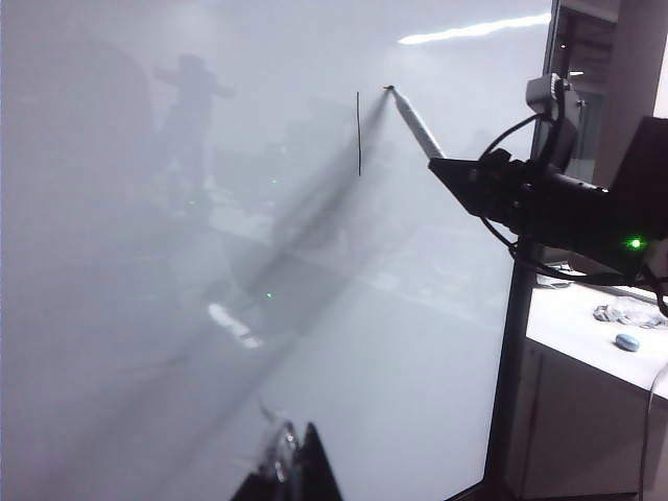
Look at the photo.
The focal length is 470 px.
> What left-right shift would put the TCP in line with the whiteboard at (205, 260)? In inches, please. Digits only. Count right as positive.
-4.6
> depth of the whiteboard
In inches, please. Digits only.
16.6
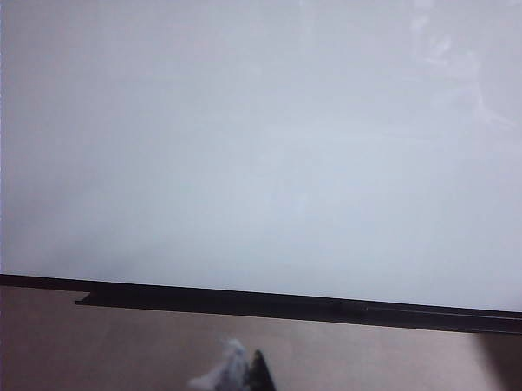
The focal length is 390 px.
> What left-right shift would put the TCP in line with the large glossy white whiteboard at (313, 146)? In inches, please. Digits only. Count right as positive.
+1.4
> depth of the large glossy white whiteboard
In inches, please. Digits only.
15.4
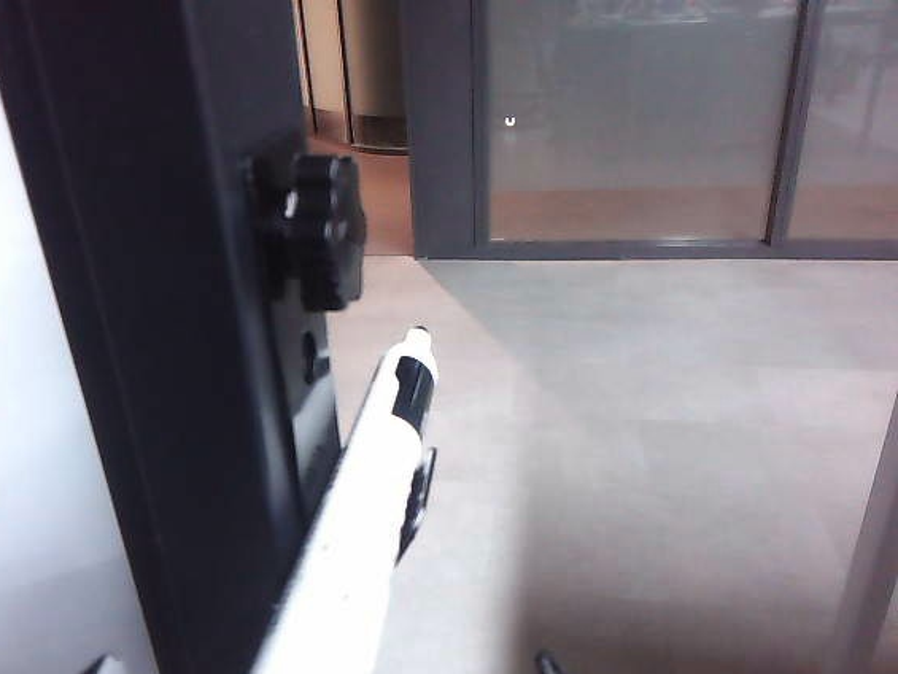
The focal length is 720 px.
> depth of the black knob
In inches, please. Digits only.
3.8
